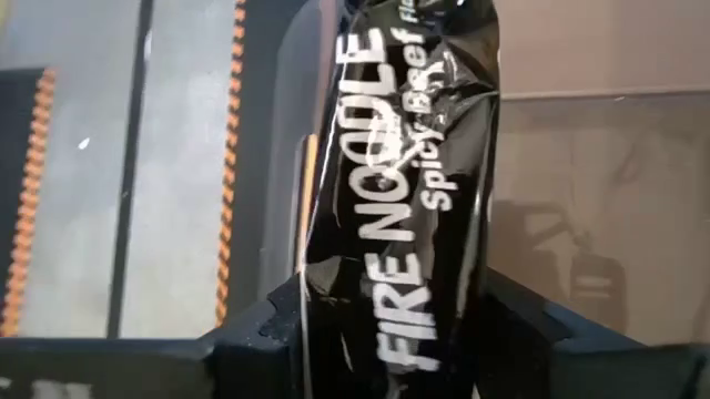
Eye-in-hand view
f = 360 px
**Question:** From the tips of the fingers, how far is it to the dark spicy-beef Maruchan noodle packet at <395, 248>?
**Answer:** 4.5 cm

